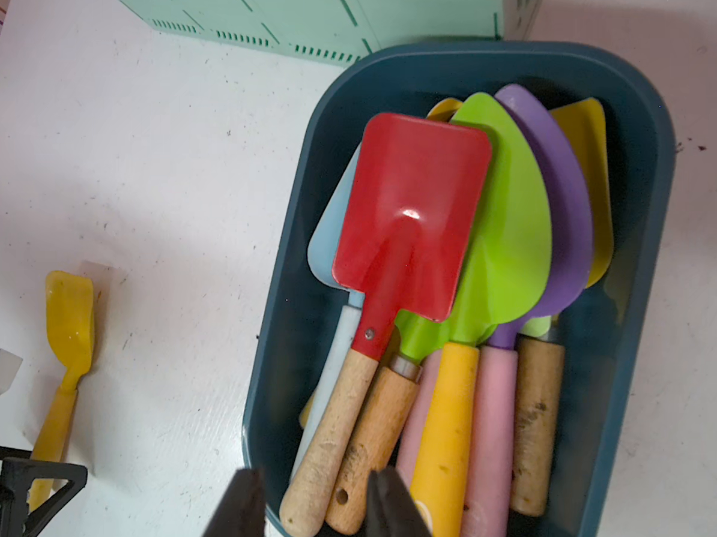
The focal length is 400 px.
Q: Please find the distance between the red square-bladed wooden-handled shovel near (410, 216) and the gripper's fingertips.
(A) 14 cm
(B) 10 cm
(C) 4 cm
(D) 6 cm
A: A
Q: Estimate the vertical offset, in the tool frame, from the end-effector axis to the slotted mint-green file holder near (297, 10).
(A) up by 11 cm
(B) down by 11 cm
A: A
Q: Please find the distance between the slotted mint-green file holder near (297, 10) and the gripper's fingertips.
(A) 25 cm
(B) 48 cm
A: A
